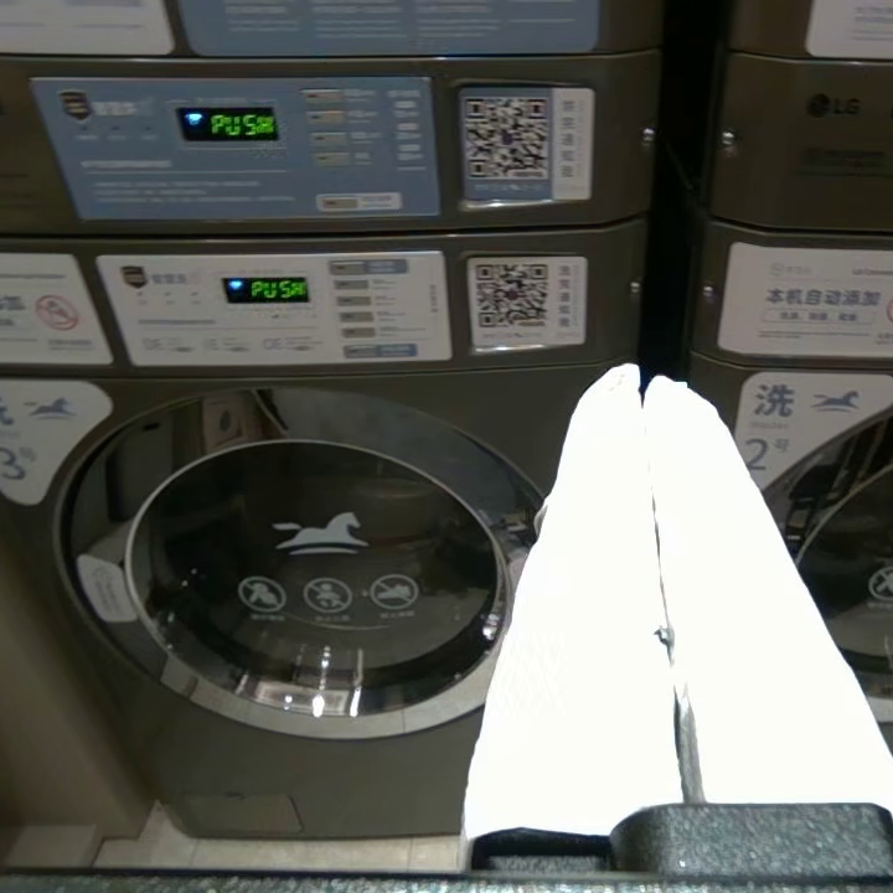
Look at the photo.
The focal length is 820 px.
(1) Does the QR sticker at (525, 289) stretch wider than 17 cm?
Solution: no
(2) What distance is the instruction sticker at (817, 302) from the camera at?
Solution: approx. 71.5 cm
